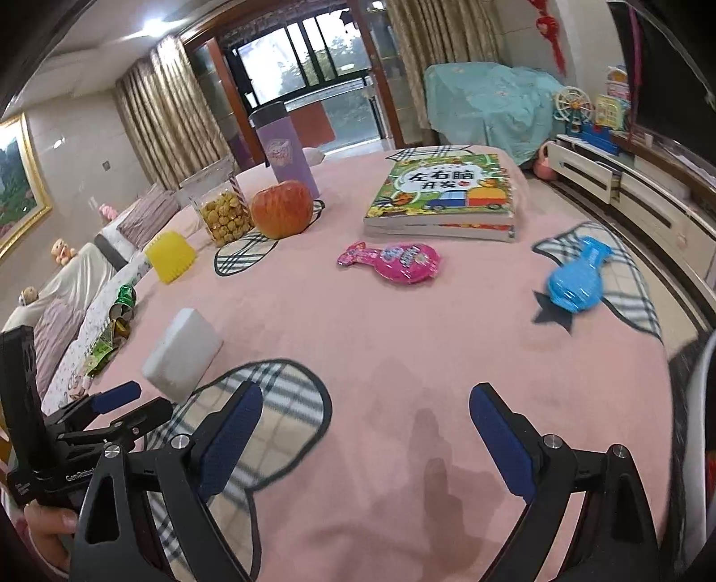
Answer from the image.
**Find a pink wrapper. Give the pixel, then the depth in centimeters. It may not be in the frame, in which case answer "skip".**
(x=394, y=262), 23.2 centimeters

